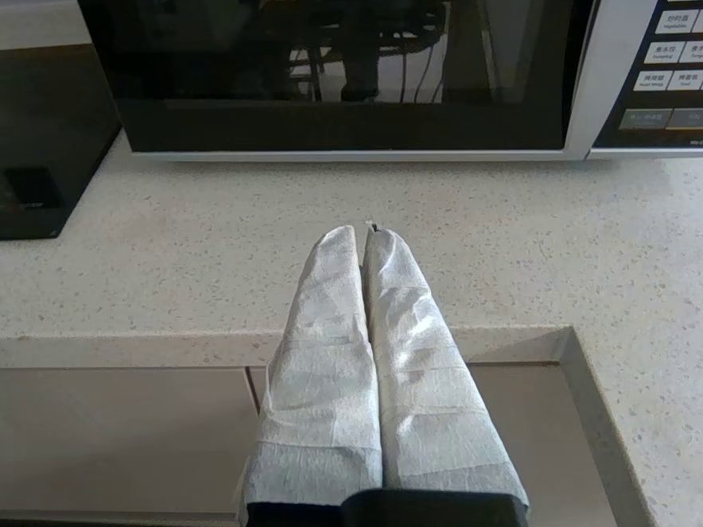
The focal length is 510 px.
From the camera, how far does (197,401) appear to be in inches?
16.05

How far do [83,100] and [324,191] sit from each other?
351 mm

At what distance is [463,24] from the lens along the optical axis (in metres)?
0.387

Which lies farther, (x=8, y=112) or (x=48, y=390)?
(x=8, y=112)

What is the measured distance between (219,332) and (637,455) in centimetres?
26.7

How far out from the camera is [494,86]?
1.376 feet

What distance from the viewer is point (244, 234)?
42.3cm

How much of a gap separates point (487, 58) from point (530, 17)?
3.8 cm

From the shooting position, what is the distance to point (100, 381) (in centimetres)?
38.8

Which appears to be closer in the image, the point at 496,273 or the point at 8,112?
the point at 496,273

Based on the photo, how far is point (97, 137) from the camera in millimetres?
531

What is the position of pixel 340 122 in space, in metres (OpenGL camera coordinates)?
(-0.010, 0.122, -0.447)

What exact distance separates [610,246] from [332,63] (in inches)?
10.17

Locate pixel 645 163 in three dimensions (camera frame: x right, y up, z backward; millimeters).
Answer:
(263, 90, -481)

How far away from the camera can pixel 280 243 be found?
414mm

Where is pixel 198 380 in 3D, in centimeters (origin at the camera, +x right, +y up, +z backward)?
(-12.0, -9.2, -38.8)

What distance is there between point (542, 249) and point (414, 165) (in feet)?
0.476

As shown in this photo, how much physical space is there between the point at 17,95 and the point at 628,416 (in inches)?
28.20

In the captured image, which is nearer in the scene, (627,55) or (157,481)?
(627,55)

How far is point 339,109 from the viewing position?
1.437 ft

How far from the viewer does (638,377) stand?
32.8 centimetres
